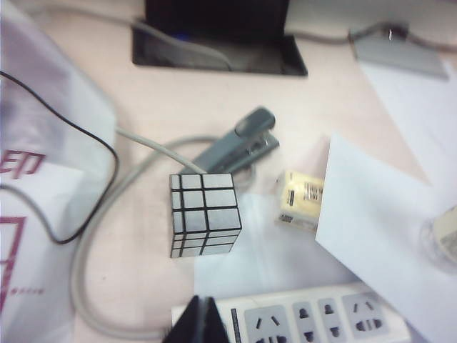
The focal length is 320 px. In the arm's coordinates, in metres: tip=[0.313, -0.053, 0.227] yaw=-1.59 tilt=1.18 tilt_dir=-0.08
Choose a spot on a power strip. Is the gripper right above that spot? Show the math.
Power strip: at (341, 314)
Going straight down, the gripper lands: below the picture
Offset right in the picture ~ 0.127 m
Offset up in the picture ~ 0.049 m
Picture right, in the arm's axes = (cos(yaw), sin(yaw)) = (cos(-1.59), sin(-1.59)) = (-0.019, -1.000)
Picture up, in the arm's axes = (-sin(yaw), cos(yaw)) = (1.000, -0.019)
Move = offset right * picture right + offset up * picture up = 0.127 * (-0.019, -1.000) + 0.049 * (1.000, -0.019) = (0.047, -0.128) m
Target = tip + move = (0.313, -0.053) + (0.047, -0.128) = (0.360, -0.181) m
Length of the move = sqrt(0.047**2 + (-0.128)**2) = 0.136 m
Lined up (within 0.02 m)? 0.136 >= 0.02, so no
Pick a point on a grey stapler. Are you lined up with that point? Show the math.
Grey stapler: at (250, 141)
Going straight down, the gripper lands: below the picture
Offset right in the picture ~ 0.046 m
Offset up in the picture ~ 0.210 m
Picture right, in the arm's axes = (cos(yaw), sin(yaw)) = (cos(-1.59), sin(-1.59)) = (-0.019, -1.000)
Picture up, in the arm's axes = (-sin(yaw), cos(yaw)) = (1.000, -0.019)
Move = offset right * picture right + offset up * picture up = 0.046 * (-0.019, -1.000) + 0.210 * (1.000, -0.019) = (0.209, -0.050) m
Target = tip + move = (0.313, -0.053) + (0.209, -0.050) = (0.522, -0.103) m
Length of the move = sqrt(0.209**2 + (-0.050)**2) = 0.215 m
Lined up (within 0.02 m)? 0.215 >= 0.02, so no
